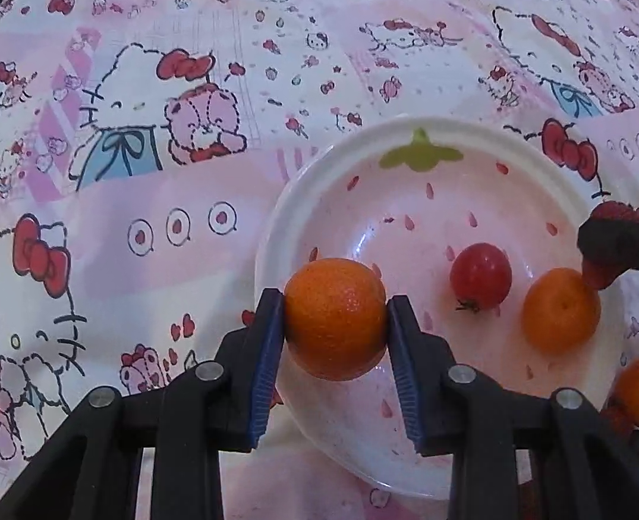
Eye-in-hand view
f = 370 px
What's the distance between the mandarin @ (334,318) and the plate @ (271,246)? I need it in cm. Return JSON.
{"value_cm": 6.3}
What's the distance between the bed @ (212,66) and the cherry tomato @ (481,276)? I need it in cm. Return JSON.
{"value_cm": 20.3}
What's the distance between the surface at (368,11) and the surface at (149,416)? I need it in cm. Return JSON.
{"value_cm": 30.5}
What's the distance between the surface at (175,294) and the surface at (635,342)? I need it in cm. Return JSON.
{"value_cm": 26.3}
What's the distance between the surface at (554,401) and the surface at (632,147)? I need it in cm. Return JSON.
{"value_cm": 25.8}
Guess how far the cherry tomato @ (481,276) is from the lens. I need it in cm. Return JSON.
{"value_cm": 16.1}
